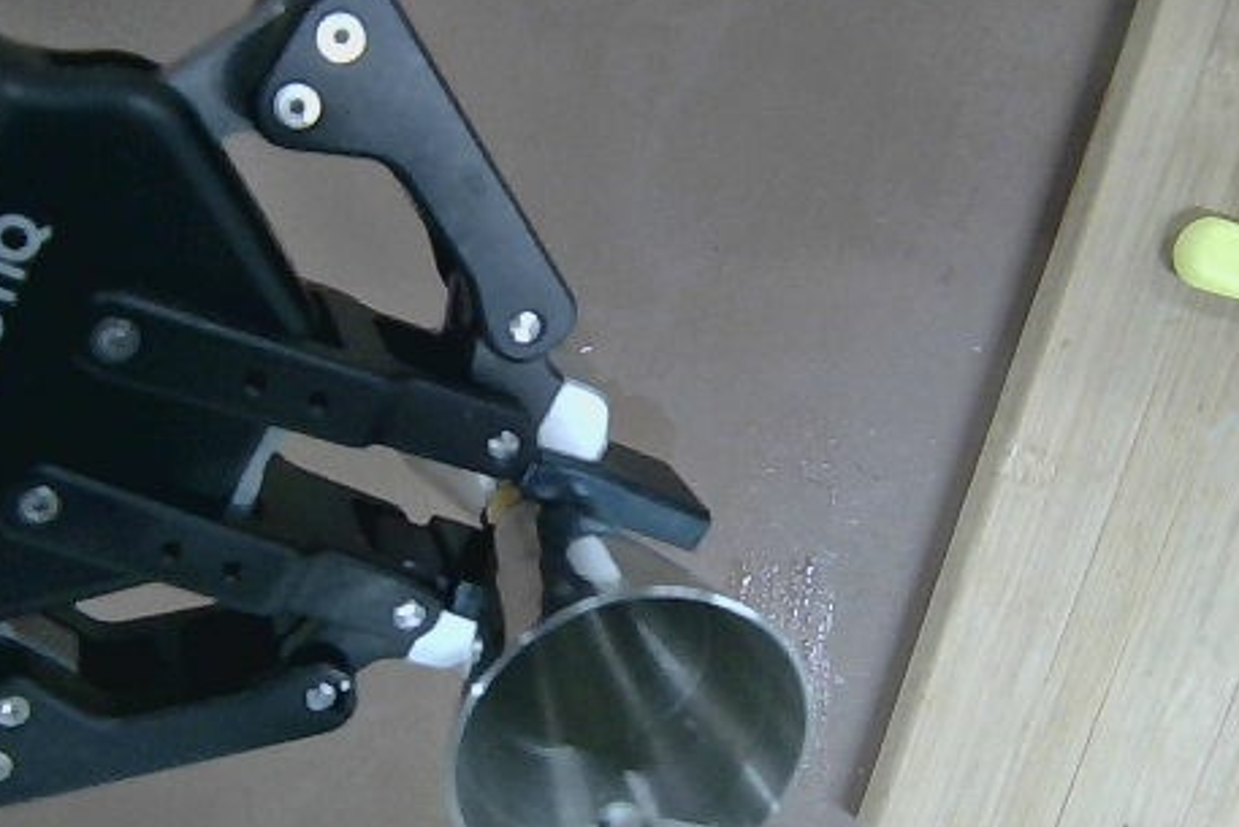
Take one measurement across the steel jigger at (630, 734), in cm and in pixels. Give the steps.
Actual size ≈ 5.1 cm
Edge pixels: (474, 671), (783, 797)
Apparent size = √((783 − 474)² + (797 − 671)²) = 334 px
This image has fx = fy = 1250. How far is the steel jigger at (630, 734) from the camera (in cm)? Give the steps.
Depth = focal length × actual size ÷ apparent size = 1250 × 5.1 ÷ 334 = 19.1 cm
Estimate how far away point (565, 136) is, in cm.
39.0
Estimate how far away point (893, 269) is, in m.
0.41
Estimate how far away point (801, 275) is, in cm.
40.5
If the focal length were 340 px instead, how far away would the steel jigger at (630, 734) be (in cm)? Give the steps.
Depth = focal length × actual size ÷ apparent size = 340 × 5.1 ÷ 334 = 5.2 cm
